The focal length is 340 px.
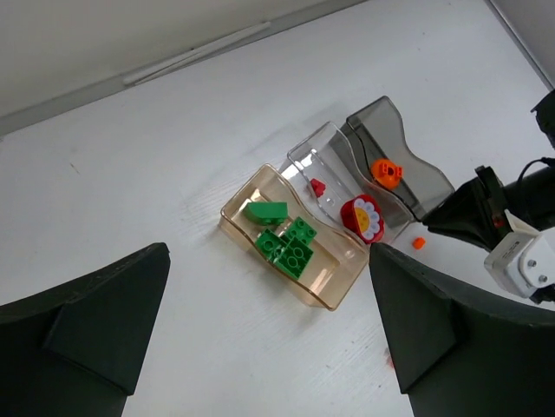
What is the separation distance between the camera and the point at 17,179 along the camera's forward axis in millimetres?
362

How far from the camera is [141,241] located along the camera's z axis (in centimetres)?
38.2

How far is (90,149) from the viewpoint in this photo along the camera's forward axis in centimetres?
39.1

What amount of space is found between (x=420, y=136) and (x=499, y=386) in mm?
531

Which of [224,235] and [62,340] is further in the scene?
[224,235]

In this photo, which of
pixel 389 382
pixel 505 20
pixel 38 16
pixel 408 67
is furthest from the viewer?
pixel 505 20

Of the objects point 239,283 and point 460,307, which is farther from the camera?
point 239,283

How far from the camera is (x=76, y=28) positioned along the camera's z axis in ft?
1.091

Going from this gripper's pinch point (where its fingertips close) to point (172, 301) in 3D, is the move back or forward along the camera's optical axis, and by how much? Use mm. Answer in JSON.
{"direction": "forward", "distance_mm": 226}

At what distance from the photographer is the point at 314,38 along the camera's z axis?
1.731 ft

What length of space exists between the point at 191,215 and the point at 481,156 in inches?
19.04

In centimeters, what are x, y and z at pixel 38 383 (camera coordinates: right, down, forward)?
(-5.2, 3.7, 7.2)

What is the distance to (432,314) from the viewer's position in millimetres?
89

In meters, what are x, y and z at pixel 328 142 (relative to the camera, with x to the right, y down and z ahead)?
(0.069, -0.100, 0.484)

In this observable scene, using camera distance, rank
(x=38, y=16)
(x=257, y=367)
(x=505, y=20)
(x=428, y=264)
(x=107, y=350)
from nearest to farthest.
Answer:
(x=107, y=350)
(x=38, y=16)
(x=257, y=367)
(x=428, y=264)
(x=505, y=20)

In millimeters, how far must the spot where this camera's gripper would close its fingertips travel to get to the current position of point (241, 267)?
265

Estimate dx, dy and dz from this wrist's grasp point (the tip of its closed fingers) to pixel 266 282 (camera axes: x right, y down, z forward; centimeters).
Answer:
(-1.0, 6.8, 26.1)

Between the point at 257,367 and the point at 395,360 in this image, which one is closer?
the point at 395,360

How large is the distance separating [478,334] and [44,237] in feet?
1.337

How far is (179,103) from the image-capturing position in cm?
43.6

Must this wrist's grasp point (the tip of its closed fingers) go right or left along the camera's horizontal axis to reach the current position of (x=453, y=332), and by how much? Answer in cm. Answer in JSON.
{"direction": "right", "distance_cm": 4.6}

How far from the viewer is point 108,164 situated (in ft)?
1.288

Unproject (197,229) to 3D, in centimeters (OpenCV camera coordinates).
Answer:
(-9.8, 1.9, 40.3)

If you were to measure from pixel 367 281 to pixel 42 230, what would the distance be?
386mm

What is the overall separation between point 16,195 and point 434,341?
42.2cm

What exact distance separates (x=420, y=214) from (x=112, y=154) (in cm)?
41.0

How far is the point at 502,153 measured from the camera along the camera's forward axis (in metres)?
0.582
